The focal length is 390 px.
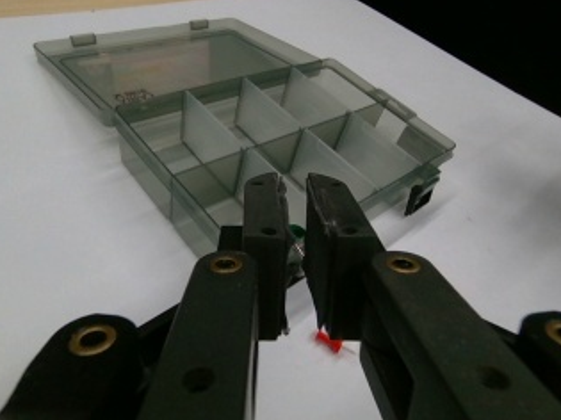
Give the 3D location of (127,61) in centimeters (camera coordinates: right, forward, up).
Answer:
(-12.9, 31.9, 12.5)

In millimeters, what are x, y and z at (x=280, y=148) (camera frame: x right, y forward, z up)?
(0, 245, 39)

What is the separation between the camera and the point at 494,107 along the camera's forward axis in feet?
1.460

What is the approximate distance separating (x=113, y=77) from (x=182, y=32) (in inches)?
4.25

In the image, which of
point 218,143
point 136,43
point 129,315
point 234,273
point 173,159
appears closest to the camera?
point 234,273

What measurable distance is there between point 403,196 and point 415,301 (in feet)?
0.753

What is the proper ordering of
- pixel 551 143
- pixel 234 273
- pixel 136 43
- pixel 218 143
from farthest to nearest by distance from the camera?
pixel 551 143 > pixel 136 43 > pixel 218 143 > pixel 234 273

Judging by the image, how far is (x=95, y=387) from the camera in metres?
0.050

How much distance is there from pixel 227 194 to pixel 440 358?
0.201m

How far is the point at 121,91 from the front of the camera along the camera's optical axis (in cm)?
28.8

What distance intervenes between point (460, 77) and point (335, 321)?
19.32 inches

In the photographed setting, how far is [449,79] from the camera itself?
0.472 metres

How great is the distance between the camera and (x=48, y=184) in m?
0.223

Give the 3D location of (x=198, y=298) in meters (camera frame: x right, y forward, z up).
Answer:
(-0.014, 0.064, -0.015)

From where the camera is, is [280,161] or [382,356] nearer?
[382,356]

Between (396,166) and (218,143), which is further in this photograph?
(396,166)

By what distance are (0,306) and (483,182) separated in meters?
0.351

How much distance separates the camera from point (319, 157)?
24.9 cm

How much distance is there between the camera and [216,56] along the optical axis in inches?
14.08

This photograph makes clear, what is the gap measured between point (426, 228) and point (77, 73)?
286mm

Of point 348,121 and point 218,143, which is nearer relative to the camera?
point 218,143

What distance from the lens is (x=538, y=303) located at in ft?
0.837

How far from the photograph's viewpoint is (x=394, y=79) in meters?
0.432
